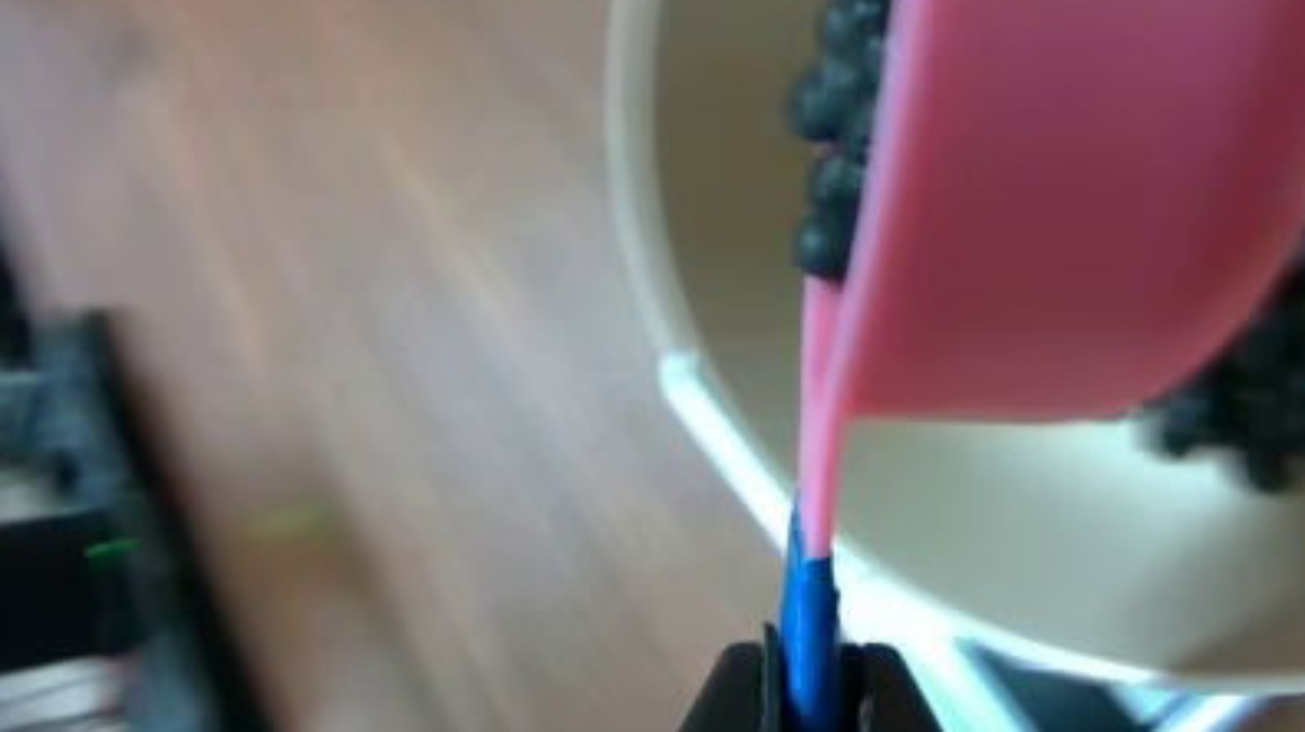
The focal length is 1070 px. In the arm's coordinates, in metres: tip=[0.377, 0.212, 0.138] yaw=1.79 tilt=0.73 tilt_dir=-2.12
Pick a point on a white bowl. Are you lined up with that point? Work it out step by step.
White bowl: at (1102, 555)
Spot straight below the gripper: (1039, 591)
Gap right in the picture ~ 0.003 m
Gap up in the picture ~ 0.002 m
Picture right, in the arm's axes = (cos(yaw), sin(yaw)) = (cos(1.79), sin(1.79)) = (-0.217, 0.976)
Picture up, in the arm's axes = (-sin(yaw), cos(yaw)) = (-0.976, -0.217)
Move = gap right * picture right + gap up * picture up = 0.003 * (-0.217, 0.976) + 0.002 * (-0.976, -0.217) = (-0.003, 0.002) m
Goal = tip + move = (0.377, 0.212) + (-0.003, 0.002) = (0.374, 0.214) m
Distance to move = sqrt((-0.003)**2 + 0.002**2) = 0.004 m
Lined up (within 0.02 m)? 0.004 < 0.02, so yes
